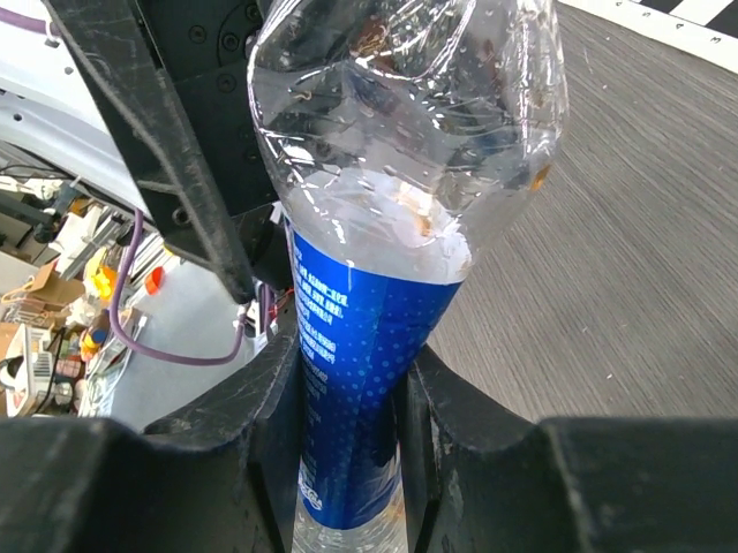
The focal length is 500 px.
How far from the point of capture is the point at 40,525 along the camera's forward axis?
2.9cm

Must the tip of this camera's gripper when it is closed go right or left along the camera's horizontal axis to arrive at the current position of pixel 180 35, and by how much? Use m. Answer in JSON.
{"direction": "left", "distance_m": 0.056}

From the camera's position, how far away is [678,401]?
0.264m

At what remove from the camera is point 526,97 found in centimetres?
9.6

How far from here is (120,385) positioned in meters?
0.778

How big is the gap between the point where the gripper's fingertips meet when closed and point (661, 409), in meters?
0.208

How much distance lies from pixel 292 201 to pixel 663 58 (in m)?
0.391

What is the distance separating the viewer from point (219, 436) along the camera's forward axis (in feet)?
0.217

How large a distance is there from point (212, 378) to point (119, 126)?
0.483 m

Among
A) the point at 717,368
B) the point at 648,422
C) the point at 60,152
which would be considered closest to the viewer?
the point at 648,422

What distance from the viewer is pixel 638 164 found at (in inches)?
13.61

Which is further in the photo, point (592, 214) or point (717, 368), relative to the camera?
point (592, 214)

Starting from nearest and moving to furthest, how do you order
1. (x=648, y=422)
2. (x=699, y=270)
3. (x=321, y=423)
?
(x=648, y=422)
(x=321, y=423)
(x=699, y=270)

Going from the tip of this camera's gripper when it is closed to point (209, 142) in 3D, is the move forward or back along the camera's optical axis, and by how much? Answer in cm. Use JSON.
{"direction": "forward", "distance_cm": 2.3}

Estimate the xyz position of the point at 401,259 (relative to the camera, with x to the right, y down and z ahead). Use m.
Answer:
(0.006, -0.003, 0.095)

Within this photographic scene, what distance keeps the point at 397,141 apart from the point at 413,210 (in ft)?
0.044

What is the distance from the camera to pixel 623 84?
38.7 cm

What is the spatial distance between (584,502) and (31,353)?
322.0 cm

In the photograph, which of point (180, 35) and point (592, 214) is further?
point (592, 214)

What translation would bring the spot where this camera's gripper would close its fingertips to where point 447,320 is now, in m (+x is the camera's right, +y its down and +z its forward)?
(0.068, 0.018, 0.247)

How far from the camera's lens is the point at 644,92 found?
0.370m

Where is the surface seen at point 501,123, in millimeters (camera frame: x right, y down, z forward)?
(25, -29, 96)

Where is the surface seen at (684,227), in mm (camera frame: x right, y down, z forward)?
(192, -30, 304)

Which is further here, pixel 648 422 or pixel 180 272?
pixel 180 272

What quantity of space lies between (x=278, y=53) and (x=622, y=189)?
319 mm

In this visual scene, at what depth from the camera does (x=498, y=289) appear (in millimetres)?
377
